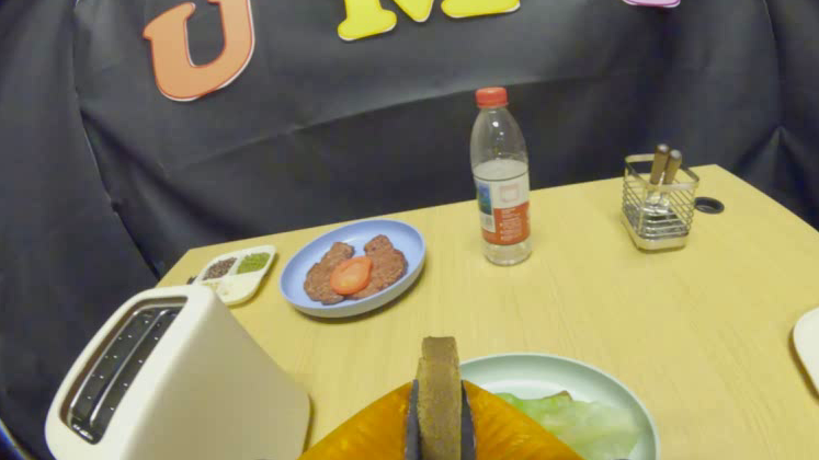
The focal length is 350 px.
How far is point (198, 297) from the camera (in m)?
0.195
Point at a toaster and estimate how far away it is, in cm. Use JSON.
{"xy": [179, 406], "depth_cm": 12.5}
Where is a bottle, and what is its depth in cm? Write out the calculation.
Position in the image: (496, 140)
Edges: (475, 179), (527, 172)
Span in pixels = √((527 − 475)² + (179 − 172)²) = 52 px
Actual span ≈ 5.8 cm
Depth = focal length × actual span ÷ span in pixels = 350 × 5.8 ÷ 52 = 39.0 cm
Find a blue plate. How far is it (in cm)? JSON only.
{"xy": [354, 233], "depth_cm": 55.5}
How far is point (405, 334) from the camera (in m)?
0.359
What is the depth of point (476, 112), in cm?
65.1
